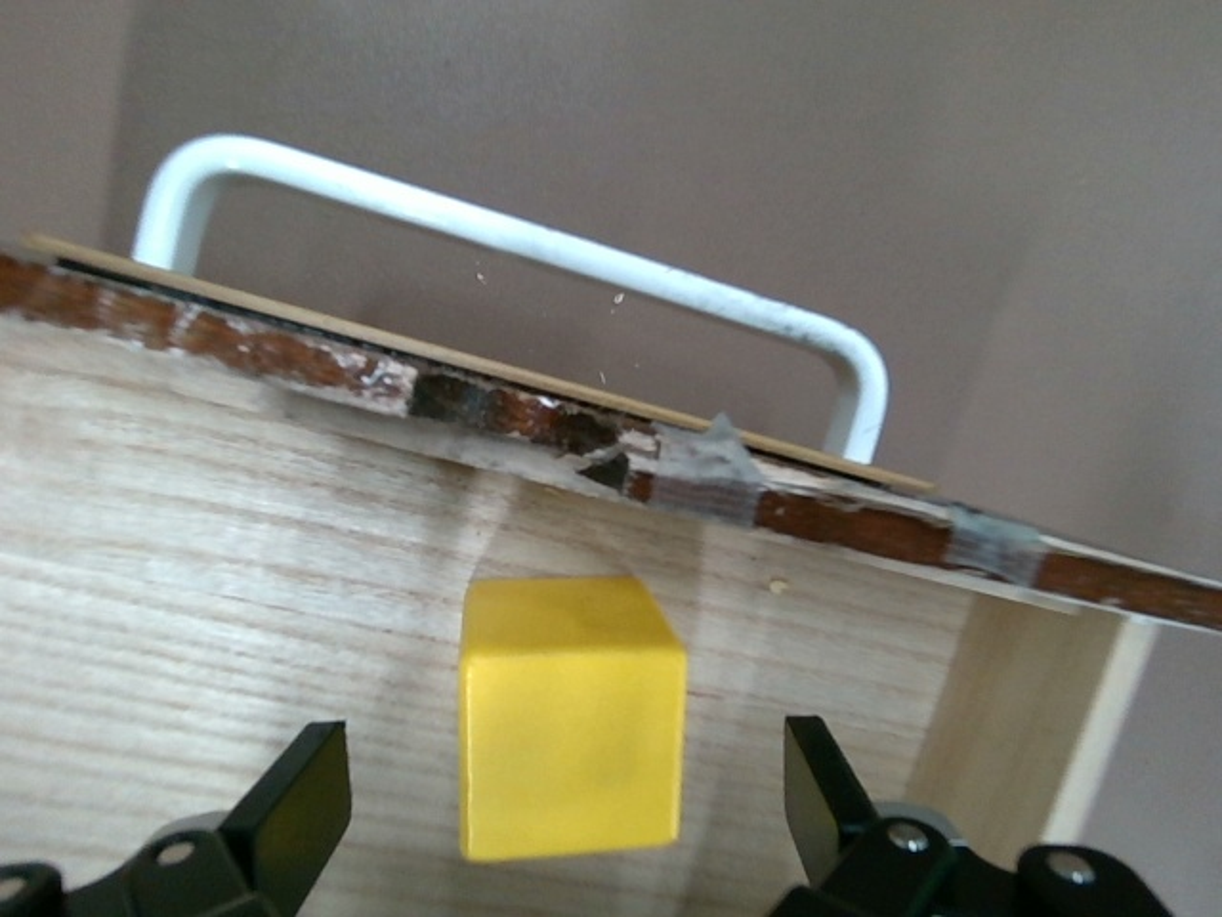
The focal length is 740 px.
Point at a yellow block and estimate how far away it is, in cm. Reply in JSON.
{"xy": [569, 713], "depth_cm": 14.8}
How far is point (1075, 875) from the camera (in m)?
0.09
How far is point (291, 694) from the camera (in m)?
0.19
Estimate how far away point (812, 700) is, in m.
0.22
